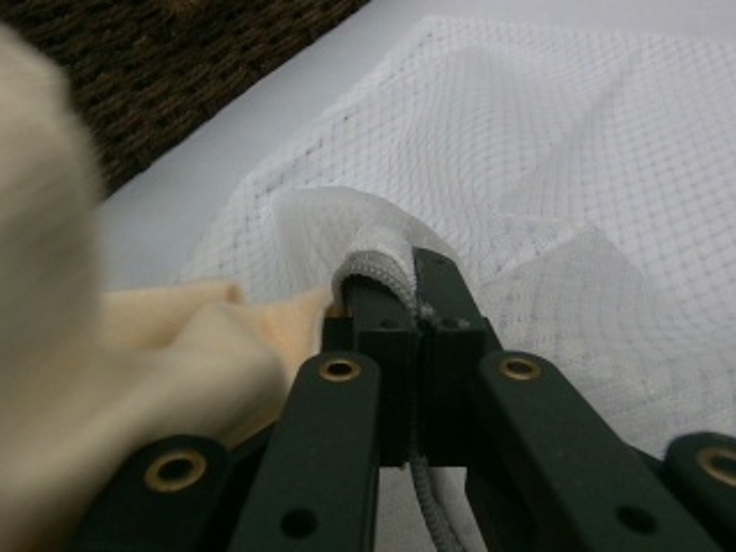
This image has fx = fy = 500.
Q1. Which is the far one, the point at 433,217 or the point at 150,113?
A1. The point at 150,113.

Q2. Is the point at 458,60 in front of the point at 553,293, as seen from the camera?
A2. No.

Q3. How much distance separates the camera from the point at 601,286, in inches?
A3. 6.9 inches.

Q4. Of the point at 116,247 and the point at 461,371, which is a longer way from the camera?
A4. The point at 116,247.

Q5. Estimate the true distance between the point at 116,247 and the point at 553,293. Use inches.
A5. 8.2 inches.

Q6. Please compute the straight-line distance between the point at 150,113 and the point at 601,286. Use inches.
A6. 9.8 inches.

